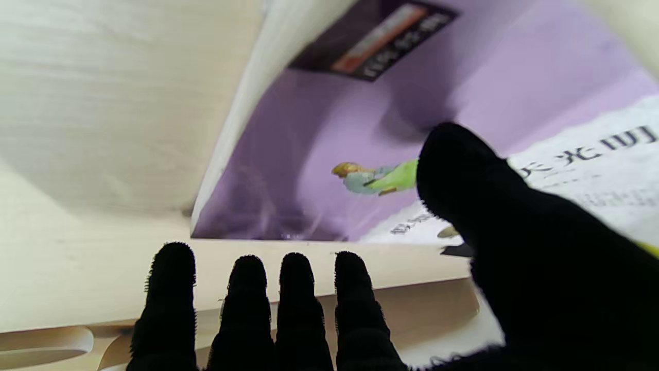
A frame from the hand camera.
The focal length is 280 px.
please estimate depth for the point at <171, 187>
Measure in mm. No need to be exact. 124 millimeters
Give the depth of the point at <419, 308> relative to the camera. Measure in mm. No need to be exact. 561 millimeters
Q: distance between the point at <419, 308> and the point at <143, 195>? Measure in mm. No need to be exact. 571 millimeters
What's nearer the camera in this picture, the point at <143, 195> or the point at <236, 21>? the point at <236, 21>
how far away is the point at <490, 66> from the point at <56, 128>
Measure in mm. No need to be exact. 136 millimeters
